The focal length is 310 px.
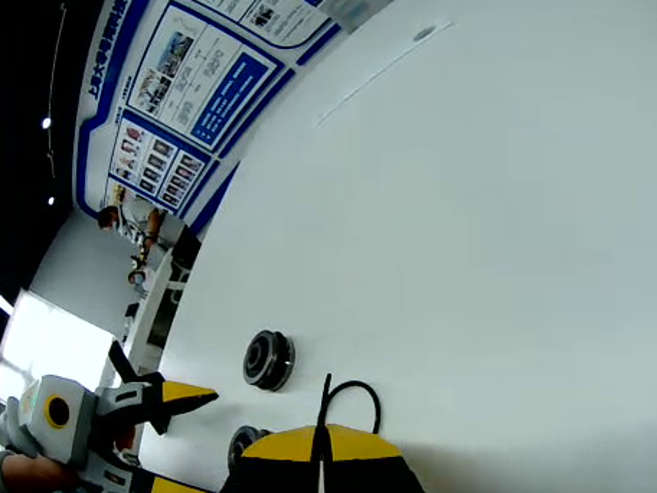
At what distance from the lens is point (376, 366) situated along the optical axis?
14.2 centimetres

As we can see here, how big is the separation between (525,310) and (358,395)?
0.091 meters

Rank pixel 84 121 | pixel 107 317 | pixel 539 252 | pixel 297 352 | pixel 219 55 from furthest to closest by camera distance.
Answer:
pixel 107 317, pixel 84 121, pixel 219 55, pixel 297 352, pixel 539 252

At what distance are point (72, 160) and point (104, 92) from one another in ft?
4.090

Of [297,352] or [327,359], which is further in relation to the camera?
[297,352]

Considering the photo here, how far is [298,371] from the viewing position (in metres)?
0.187

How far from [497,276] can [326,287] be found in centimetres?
12.3

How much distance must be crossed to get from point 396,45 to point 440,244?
15.66 inches

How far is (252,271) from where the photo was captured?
346mm

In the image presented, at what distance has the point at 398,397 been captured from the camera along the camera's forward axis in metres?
0.123

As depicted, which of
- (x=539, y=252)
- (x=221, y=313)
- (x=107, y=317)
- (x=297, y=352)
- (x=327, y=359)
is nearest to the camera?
(x=539, y=252)

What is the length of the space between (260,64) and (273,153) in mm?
1802

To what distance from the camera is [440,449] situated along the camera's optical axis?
9.4cm

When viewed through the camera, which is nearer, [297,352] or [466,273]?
[466,273]

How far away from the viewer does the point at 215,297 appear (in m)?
0.424

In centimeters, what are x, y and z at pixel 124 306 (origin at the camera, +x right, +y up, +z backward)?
(-267.2, -70.8, -329.9)

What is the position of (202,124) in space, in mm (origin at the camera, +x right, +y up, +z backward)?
(-1082, 1095, -2366)

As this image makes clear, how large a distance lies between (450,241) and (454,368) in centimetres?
6.5

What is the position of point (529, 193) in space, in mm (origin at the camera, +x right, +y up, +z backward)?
(95, 28, -121)

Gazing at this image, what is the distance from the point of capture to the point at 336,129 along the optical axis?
14.84 inches

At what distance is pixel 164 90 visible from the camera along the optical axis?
80.83 inches

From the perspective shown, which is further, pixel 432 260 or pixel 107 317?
pixel 107 317

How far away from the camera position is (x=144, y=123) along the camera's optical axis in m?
2.313
